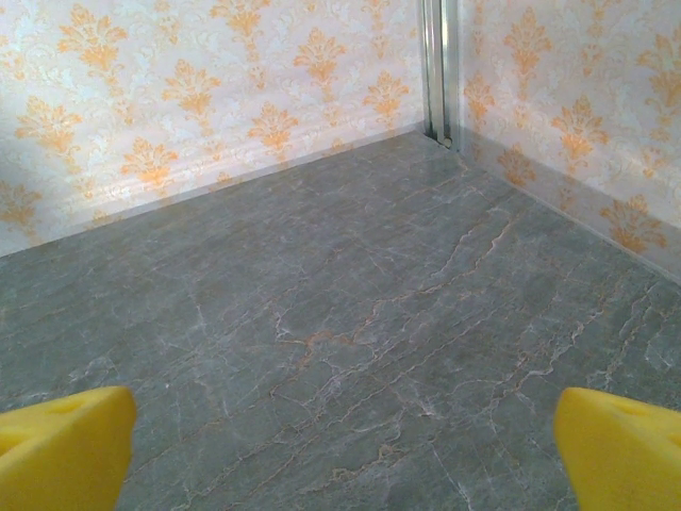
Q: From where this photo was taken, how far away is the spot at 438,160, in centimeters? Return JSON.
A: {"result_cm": 42.2}
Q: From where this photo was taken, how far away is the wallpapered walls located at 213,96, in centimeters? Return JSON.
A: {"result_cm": 44.3}
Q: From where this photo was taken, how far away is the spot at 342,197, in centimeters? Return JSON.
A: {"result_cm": 39.1}
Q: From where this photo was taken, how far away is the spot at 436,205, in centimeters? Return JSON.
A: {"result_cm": 35.2}
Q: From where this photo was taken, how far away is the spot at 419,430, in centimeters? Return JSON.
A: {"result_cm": 19.3}
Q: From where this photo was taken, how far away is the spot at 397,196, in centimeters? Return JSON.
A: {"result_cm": 37.5}
